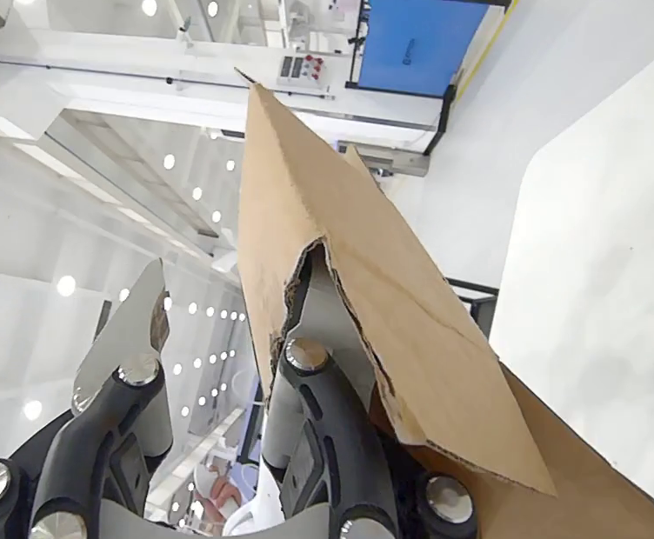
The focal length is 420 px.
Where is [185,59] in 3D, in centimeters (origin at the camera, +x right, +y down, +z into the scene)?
(-99.1, -145.6, 269.8)

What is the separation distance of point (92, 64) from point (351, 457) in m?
3.31

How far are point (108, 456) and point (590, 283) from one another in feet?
1.70

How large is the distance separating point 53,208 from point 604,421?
4338 mm

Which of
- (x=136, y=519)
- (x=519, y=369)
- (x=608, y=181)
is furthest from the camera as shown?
(x=519, y=369)

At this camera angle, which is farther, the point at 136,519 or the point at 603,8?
the point at 603,8

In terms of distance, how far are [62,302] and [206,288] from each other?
244.8 cm

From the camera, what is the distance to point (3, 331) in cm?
324.3

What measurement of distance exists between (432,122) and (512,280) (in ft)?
11.83

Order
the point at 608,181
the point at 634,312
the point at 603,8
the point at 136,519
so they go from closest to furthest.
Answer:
the point at 136,519 → the point at 634,312 → the point at 608,181 → the point at 603,8

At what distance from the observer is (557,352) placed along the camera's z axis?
0.52 meters

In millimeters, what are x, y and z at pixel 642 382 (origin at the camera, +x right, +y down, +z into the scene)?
(251, 92, 377)

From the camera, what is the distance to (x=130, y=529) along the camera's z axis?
5.7cm

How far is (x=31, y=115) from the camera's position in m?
2.45

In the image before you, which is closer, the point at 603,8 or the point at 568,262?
the point at 568,262

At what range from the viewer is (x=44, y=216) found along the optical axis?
3.49 metres

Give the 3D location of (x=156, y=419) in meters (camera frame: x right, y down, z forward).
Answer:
(-0.037, 0.032, 0.083)

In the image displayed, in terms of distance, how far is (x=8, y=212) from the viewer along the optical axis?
3075 mm

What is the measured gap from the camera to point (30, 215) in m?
3.32

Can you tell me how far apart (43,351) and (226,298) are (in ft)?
9.54

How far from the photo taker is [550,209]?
2.003 ft

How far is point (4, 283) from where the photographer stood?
317.9 centimetres
